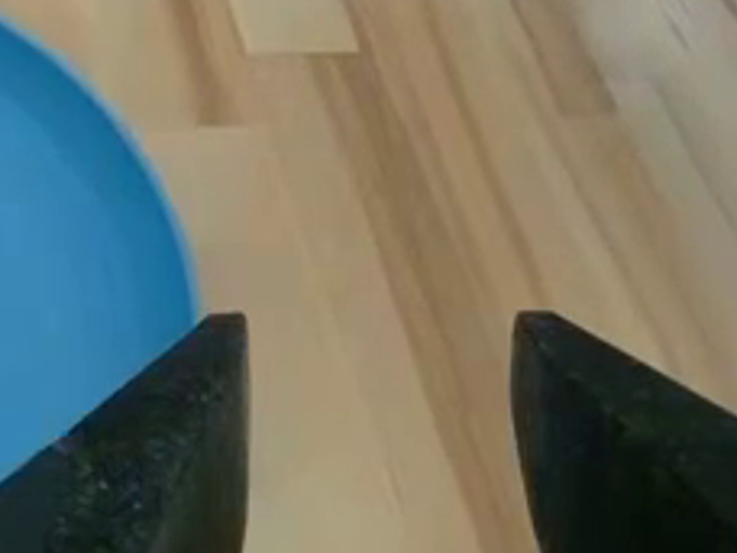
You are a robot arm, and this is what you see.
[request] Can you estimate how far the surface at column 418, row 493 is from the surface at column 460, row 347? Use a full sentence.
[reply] As the crow flies, the surface at column 460, row 347 to the surface at column 418, row 493 is 4.7 centimetres.
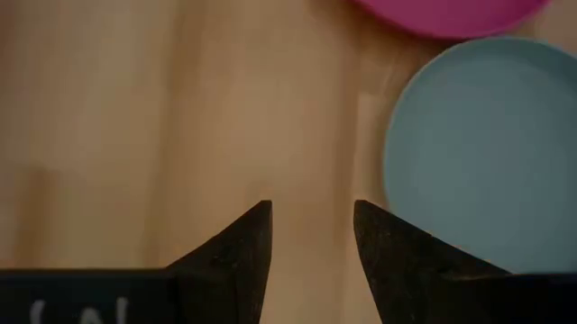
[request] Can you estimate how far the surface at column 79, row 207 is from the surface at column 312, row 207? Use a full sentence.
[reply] As the crow flies, the surface at column 312, row 207 to the surface at column 79, row 207 is 16.0 centimetres.
